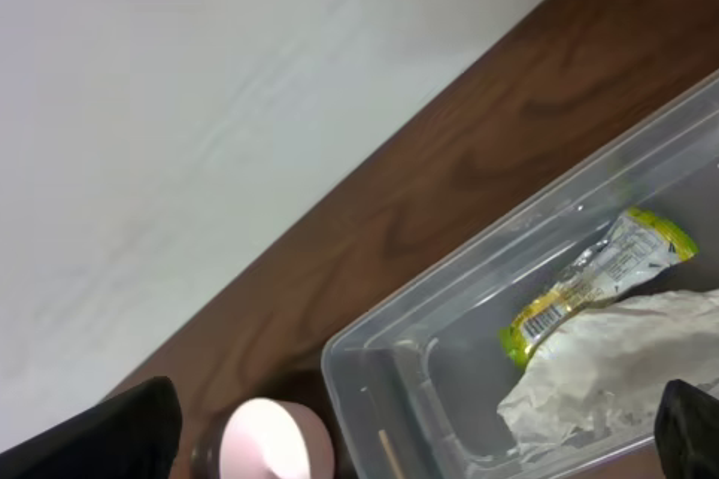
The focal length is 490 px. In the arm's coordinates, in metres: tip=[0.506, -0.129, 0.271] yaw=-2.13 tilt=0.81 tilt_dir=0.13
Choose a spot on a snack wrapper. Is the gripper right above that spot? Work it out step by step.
Snack wrapper: pixel (646, 245)
Spot straight below the gripper: (634, 357)
Error right in the picture ≈ 0.012 m
Error up in the picture ≈ 0.068 m
Picture right, in the arm's axes = (cos(yaw), sin(yaw)) = (cos(-2.13), sin(-2.13)) = (-0.531, -0.848)
Picture up, in the arm's axes = (-sin(yaw), cos(yaw)) = (0.848, -0.531)
Move = error right × picture right + error up × picture up = 0.012 × (-0.531, -0.848) + 0.068 × (0.848, -0.531) = (0.051, -0.046) m
Target = tip + move = (0.506, -0.129) + (0.051, -0.046) = (0.557, -0.175) m
Distance to move = √(0.051² + (-0.046)²) = 0.069 m
Lined up (within 0.02 m)? 0.069 ≥ 0.02, so no
